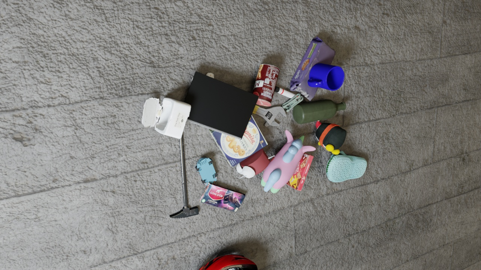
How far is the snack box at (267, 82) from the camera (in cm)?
111.2
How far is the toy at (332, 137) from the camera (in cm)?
126.8
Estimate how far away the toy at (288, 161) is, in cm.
116.9
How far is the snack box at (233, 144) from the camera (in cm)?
112.8
